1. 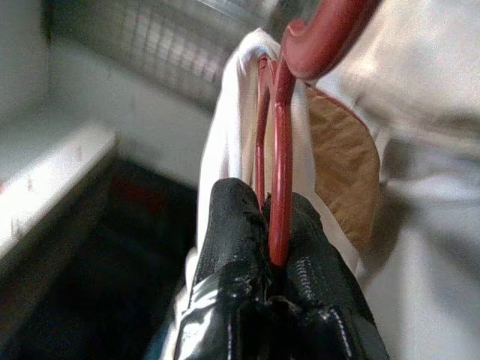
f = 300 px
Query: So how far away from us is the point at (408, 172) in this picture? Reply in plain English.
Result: Somewhere near 23.1 cm.
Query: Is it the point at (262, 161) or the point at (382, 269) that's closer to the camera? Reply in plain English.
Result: The point at (262, 161) is closest.
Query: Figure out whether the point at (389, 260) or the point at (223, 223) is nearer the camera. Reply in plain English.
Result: The nearer one is the point at (223, 223).
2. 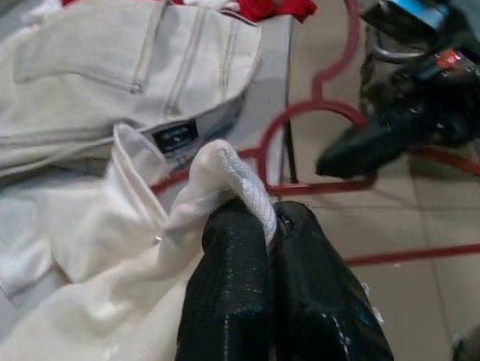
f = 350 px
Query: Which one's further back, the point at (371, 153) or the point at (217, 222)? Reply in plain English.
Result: The point at (371, 153) is the farther one.
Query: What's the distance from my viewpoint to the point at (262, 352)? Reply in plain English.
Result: The point at (262, 352) sits about 5.8 cm away.
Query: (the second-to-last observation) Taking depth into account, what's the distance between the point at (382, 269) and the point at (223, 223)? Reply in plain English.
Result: Estimated: 19.8 cm.
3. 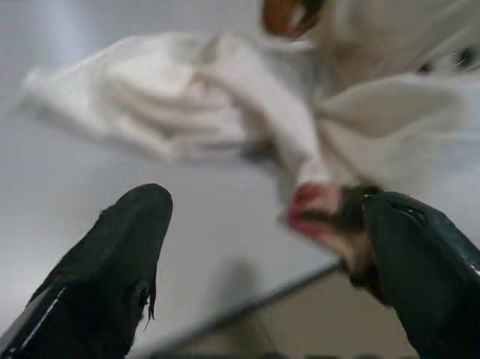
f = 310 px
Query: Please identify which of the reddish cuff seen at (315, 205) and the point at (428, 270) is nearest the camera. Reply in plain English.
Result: The point at (428, 270) is nearer the lens.
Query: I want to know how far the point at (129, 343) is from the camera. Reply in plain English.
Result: The point at (129, 343) sits about 6.9 cm away.
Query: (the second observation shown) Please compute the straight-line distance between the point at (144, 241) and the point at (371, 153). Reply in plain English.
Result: ~15.1 cm
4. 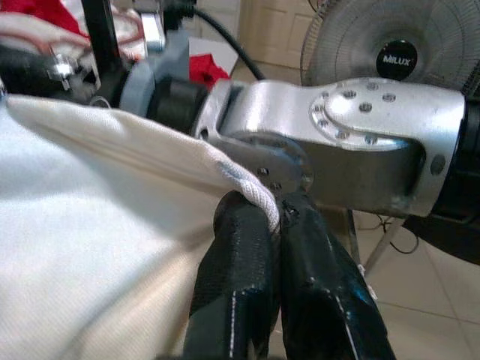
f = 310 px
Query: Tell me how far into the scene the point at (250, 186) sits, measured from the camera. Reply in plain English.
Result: About 7.8 cm from the camera.
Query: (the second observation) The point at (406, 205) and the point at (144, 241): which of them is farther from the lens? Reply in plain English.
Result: The point at (406, 205) is the more distant one.
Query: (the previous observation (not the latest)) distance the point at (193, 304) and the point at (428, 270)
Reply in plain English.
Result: Somewhere around 11.5 cm.
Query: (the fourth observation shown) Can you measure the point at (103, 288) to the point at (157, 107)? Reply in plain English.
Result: ~8.2 cm
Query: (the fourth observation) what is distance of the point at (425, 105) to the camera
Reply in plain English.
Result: Close to 13.0 cm.
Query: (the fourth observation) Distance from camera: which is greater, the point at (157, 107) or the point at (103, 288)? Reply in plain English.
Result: The point at (157, 107) is farther.
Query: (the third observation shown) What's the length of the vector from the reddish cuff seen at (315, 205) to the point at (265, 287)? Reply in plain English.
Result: Roughly 5.9 cm.
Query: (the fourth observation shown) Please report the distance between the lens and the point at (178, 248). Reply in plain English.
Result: The camera is 9.7 cm from the point at (178, 248).
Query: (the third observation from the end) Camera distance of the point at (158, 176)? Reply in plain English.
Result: Around 31.5 cm.
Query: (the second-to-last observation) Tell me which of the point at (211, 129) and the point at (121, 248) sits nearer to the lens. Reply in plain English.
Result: The point at (121, 248) is closest.
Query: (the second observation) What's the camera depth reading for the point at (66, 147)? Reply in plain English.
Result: Maybe 30.1 cm.
